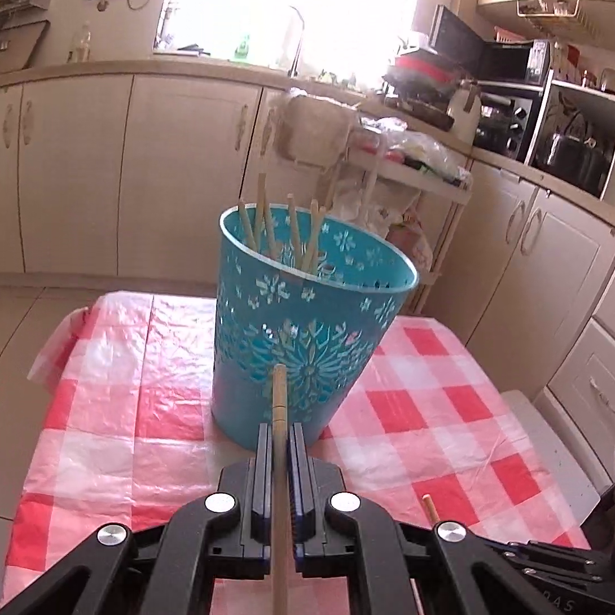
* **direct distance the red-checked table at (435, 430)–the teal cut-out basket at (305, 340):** 220 mm
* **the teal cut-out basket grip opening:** 106 mm
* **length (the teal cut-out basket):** 189 mm
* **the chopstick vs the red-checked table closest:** The chopstick
